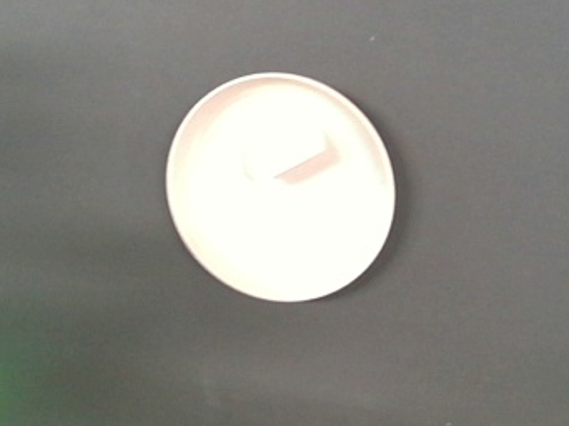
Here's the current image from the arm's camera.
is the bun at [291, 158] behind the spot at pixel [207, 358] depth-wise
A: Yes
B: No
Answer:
B
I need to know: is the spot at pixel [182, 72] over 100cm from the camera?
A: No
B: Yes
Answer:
A
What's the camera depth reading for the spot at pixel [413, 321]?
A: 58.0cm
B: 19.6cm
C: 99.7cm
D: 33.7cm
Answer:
A
